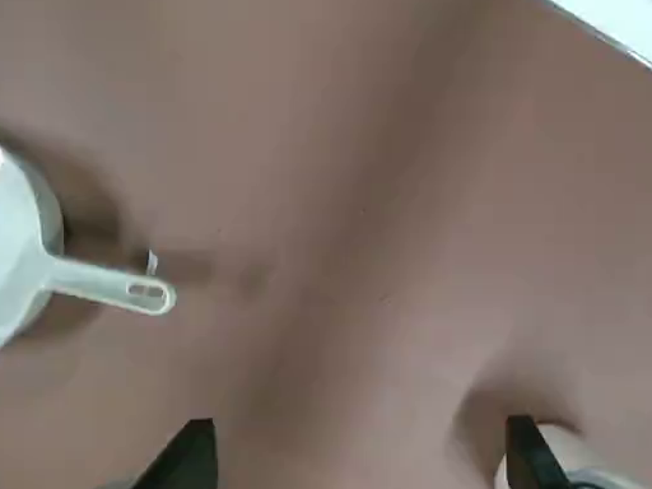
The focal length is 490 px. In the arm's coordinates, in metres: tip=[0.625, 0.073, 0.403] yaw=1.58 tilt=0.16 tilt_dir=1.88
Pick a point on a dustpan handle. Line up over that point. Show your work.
Dustpan handle: at (105, 287)
Spot straight below the gripper: (331, 272)
Gap right in the picture ≈ -0.229 m
Gap up in the picture ≈ -0.006 m
Picture right, in the arm's axes = (cos(yaw), sin(yaw)) = (cos(1.58), sin(1.58)) = (-0.009, 1.000)
Picture up, in the arm's axes = (-sin(yaw), cos(yaw)) = (-1.000, -0.009)
Move = gap right × picture right + gap up × picture up = -0.229 × (-0.009, 1.000) + (-0.006) × (-1.000, -0.009) = (0.008, -0.229) m
Target = tip + move = (0.625, 0.073) + (0.008, -0.229) = (0.633, -0.156) m
Distance to move = √(0.008² + (-0.229)²) = 0.229 m
Lined up before the move (within 0.02 m)? 0.229 ≥ 0.02, so no
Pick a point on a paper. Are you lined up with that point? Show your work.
Paper: at (150, 264)
Spot straight below the gripper: (331, 272)
Gap right in the picture ≈ -0.188 m
Gap up in the picture ≈ 0.015 m
Picture right, in the arm's axes = (cos(yaw), sin(yaw)) = (cos(1.58), sin(1.58)) = (-0.009, 1.000)
Picture up, in the arm's axes = (-sin(yaw), cos(yaw)) = (-1.000, -0.009)
Move = gap right × picture right + gap up × picture up = -0.188 × (-0.009, 1.000) + 0.015 × (-1.000, -0.009) = (-0.013, -0.188) m
Target = tip + move = (0.625, 0.073) + (-0.013, -0.188) = (0.612, -0.115) m
Distance to move = √((-0.013)² + (-0.188)²) = 0.188 m
Lined up (within 0.02 m)? 0.188 ≥ 0.02, so no
